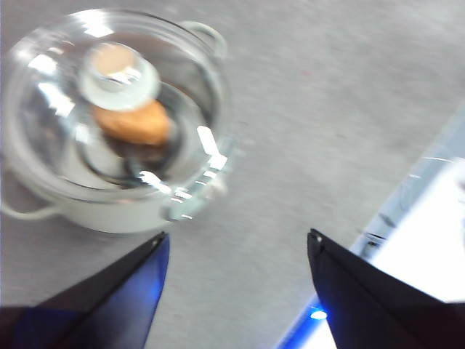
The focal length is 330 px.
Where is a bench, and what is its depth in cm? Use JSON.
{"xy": [327, 109], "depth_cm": 56.6}
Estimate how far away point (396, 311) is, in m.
0.074
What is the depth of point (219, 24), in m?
0.601
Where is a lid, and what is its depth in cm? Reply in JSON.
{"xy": [110, 109], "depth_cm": 31.9}
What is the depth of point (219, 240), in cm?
45.4
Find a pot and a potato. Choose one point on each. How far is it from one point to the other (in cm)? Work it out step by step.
Pot: pixel (139, 211), depth ≈ 34.2 cm
Potato: pixel (134, 122), depth ≈ 38.5 cm
Offset across the image ≈ 10.0 cm
Depth offset = 38.5 - 34.2 = 4.3 cm
Total distance = √(offset across the image² + depth offset²) = √(10.0² + 4.3²) = 10.9 cm
